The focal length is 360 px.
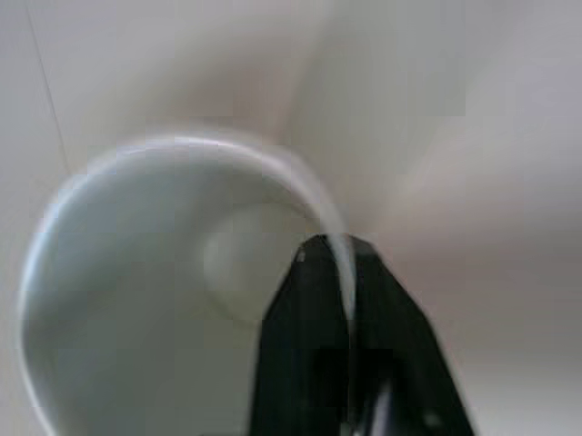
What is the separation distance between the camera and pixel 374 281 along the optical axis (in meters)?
0.07

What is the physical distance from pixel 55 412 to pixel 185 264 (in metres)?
0.06

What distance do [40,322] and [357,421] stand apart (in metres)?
0.07

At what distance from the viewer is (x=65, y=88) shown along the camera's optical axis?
0.724ft

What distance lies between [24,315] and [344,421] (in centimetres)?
7.5

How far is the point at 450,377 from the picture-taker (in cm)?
6.4

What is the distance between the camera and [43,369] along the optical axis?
8.1cm

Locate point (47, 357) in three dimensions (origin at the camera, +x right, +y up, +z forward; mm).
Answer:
(-57, -32, 82)

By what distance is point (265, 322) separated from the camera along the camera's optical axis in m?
0.06

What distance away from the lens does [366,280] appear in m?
0.07

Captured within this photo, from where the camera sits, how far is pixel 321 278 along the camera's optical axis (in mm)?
69

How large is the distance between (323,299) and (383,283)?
0.01m

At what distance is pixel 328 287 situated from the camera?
0.07 metres

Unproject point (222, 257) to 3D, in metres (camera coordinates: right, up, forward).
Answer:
(-0.026, -0.014, 0.136)

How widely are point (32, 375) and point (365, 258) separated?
7.9cm

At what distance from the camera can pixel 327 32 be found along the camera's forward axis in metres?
0.15

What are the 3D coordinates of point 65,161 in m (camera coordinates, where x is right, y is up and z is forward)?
(-0.144, 0.037, 0.226)
